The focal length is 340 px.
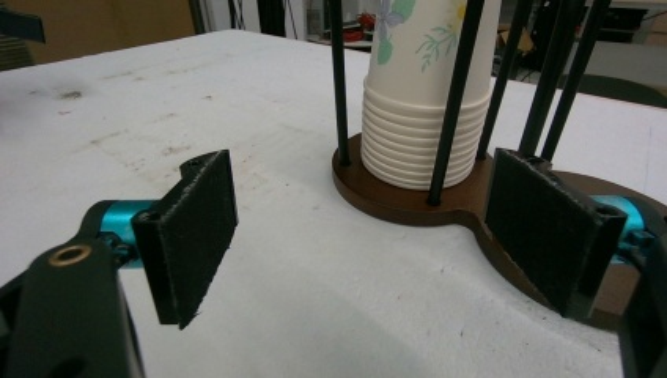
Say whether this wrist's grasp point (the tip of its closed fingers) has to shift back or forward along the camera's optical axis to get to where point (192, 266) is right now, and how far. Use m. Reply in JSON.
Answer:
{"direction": "back", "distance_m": 0.030}

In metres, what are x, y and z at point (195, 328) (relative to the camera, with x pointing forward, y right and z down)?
(0.143, -0.058, 0.059)

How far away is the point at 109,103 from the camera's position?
1.157 ft

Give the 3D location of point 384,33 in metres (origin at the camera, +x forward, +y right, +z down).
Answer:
(0.168, 0.025, -0.076)

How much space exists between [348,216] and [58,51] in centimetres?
188.2

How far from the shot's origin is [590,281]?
2.78 inches

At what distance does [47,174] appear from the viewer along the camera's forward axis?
24.3 centimetres

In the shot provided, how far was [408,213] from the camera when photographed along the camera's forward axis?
18.7cm

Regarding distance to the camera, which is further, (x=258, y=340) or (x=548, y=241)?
(x=258, y=340)

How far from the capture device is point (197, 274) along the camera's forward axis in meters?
0.084

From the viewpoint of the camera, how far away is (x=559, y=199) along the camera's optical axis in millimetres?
76

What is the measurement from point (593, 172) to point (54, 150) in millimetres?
405

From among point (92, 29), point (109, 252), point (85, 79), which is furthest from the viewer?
point (92, 29)

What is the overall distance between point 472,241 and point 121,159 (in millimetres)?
252

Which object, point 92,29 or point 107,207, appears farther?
point 92,29

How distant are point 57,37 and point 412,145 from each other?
1.895 meters

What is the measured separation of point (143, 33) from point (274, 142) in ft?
6.073

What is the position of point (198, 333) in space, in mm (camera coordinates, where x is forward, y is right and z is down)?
(141, -56, 60)

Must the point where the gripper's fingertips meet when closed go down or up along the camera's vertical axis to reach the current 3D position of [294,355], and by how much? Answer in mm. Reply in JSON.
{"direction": "down", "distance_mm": 58}

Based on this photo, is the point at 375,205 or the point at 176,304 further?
the point at 375,205

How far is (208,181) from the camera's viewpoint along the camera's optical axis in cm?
9.1

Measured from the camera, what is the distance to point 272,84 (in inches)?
15.58

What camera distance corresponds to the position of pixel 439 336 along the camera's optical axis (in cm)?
13.9

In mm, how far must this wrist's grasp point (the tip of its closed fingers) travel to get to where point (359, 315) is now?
59

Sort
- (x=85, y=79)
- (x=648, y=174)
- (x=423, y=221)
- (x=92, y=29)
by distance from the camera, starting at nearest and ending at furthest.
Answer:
1. (x=423, y=221)
2. (x=648, y=174)
3. (x=85, y=79)
4. (x=92, y=29)

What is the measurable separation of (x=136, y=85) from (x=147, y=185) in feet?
0.762

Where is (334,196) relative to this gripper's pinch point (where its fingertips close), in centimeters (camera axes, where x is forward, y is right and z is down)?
(10.4, -0.8, -0.2)
